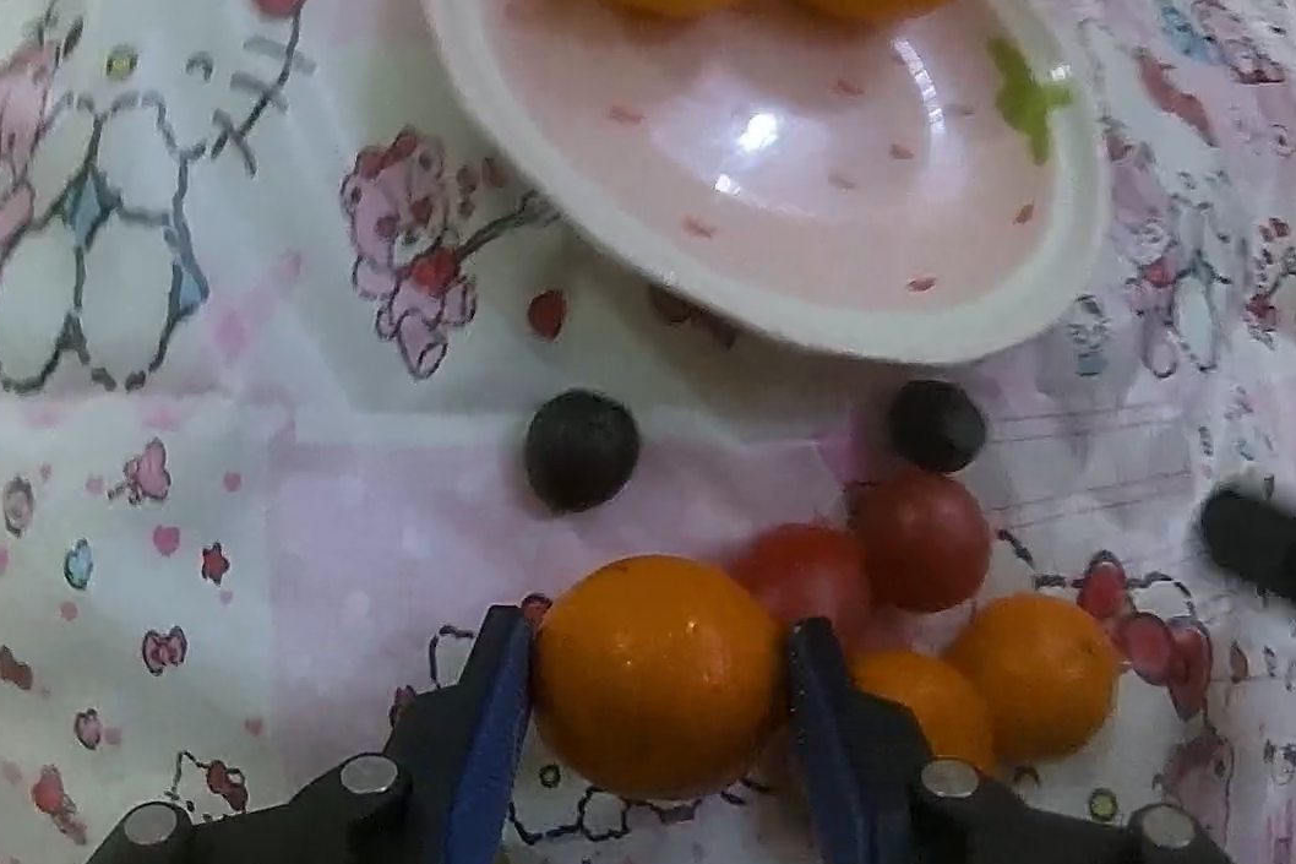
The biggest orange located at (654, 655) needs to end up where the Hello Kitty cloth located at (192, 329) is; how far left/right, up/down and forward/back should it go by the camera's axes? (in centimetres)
8.8 cm left; 5.2 cm up; 1.7 cm forward
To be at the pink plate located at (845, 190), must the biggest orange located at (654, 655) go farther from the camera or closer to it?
Farther
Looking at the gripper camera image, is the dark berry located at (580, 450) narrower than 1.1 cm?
No
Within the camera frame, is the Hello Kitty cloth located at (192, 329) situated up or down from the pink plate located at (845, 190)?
Down
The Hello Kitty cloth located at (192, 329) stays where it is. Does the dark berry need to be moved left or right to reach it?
Left
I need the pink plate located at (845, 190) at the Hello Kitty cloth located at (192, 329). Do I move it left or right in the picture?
Left
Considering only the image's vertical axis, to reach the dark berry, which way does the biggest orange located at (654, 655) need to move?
Up
